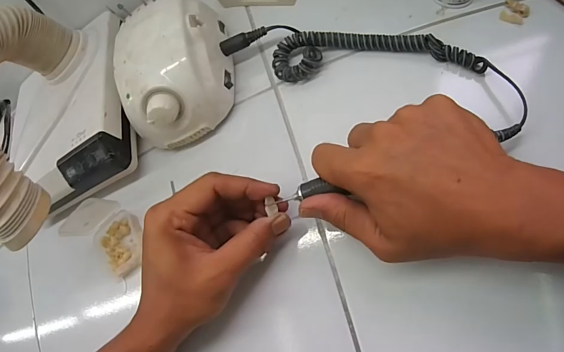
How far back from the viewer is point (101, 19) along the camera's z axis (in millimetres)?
382

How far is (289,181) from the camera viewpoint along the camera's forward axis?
0.31m

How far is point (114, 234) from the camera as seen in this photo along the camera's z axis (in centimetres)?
34.7

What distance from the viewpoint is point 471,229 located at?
7.37 inches

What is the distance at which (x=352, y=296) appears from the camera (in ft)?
0.86

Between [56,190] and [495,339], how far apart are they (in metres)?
0.42

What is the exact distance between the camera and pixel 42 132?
13.91 inches

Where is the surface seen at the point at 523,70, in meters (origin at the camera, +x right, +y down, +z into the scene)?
(0.588, -0.278, 0.737)

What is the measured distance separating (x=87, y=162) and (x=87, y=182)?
0.03 m

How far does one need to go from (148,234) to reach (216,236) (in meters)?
0.06

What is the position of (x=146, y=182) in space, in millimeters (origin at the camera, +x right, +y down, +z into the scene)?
(-142, 5, 366)

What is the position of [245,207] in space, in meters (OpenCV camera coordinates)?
(-0.028, 0.024, 0.284)

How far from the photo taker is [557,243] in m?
0.17

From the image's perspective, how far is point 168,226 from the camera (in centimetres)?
24.3

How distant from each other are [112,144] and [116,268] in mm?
123

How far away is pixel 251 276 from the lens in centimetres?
28.8

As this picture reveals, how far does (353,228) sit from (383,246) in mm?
24
